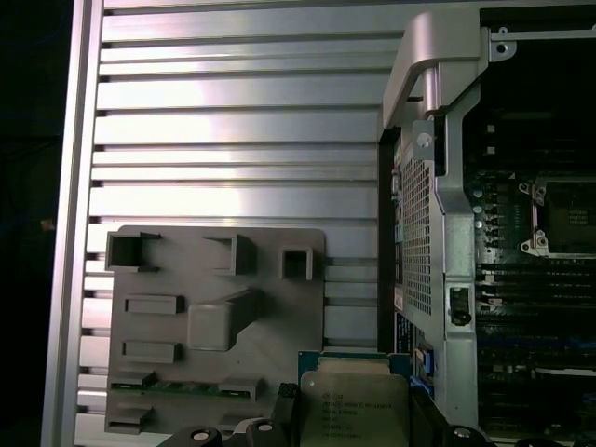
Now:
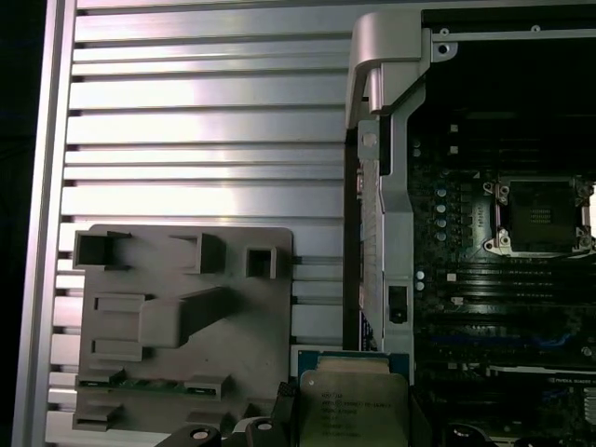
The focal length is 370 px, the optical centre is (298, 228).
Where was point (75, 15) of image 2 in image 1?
[102, 15]
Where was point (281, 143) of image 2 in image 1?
[312, 144]
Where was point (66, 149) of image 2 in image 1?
[94, 149]
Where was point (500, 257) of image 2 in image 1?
[537, 258]
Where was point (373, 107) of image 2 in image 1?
[429, 107]
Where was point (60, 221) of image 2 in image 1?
[88, 222]
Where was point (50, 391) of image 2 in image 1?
[79, 394]
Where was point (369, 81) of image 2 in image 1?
[422, 81]
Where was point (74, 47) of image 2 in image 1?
[101, 48]
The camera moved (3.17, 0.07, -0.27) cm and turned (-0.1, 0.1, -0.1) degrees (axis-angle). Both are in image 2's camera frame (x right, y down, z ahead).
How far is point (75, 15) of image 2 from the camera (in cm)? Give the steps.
Match in image 1: (102, 15)
Lens distortion: small
Without the rotation = (102, 15) rotated by (0.1, -0.1, 0.1) degrees = (101, 14)
Shift in x = 101 − 75 = 26 px
Pixels from centre = 101 − 298 = -197 px
Depth = (focal length × move right − pixels from centre × move ahead) ÷ shift = (370 × 3.17 − (-197) × (-0.27)) ÷ 26 = (1172.9 − 53.19) ÷ 26 = 1119.71 ÷ 26 = 43.1 cm
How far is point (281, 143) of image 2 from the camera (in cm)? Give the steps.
Match in image 1: (312, 144)
Lens distortion: small
Without the rotation = (312, 144) rotated by (0.1, -0.1, 0.1) degrees = (312, 143)
Shift in x = 312 − 281 = 31 px
Pixels from centre = 312 − 298 = 14 px
Depth = (focal length × move right − pixels from centre × move ahead) ÷ shift = (370 × 3.17 − 14 × (-0.27)) ÷ 31 = (1172.9 − (-3.78)) ÷ 31 = 1176.68 ÷ 31 = 38.0 cm
